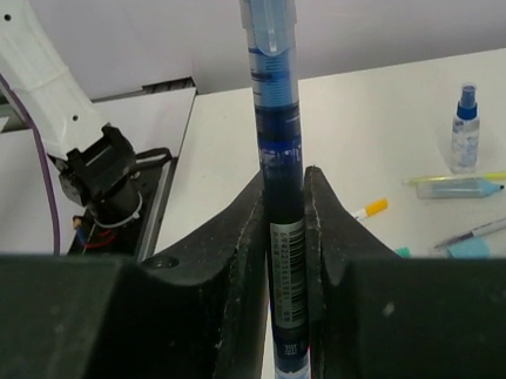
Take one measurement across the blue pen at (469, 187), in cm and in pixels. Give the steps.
True size ≈ 10.4 cm
Opposite edges: (417, 189), (504, 187)
Size in pixels = √((504 − 417)² + (189 − 187)²) = 87 px
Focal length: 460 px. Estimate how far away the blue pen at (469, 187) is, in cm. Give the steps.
Distance from the camera = focal length × true size / size in pixels = 460 × 10.4 / 87 = 55.0 cm
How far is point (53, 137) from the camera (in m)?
0.489
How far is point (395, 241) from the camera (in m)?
0.531
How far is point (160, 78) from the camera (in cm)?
86.4
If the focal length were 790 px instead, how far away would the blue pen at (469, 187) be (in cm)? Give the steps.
Distance from the camera = focal length × true size / size in pixels = 790 × 10.4 / 87 = 94.4 cm
